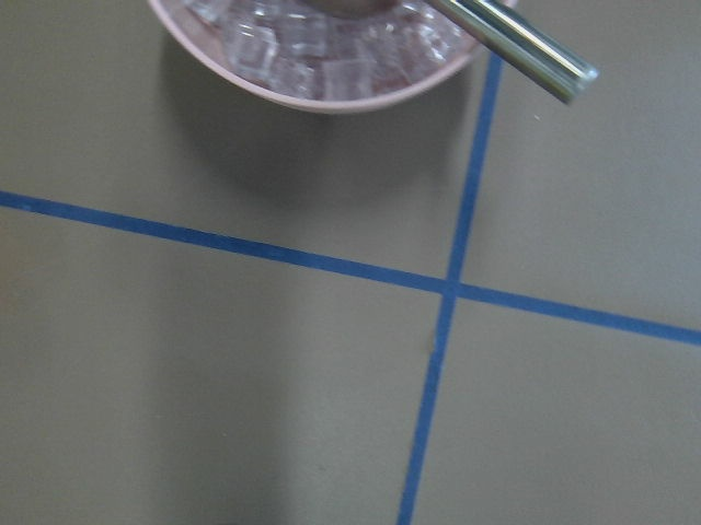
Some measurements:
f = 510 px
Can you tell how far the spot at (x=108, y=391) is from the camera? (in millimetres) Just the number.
343

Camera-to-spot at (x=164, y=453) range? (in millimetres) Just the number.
346

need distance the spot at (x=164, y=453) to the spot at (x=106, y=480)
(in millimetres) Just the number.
44

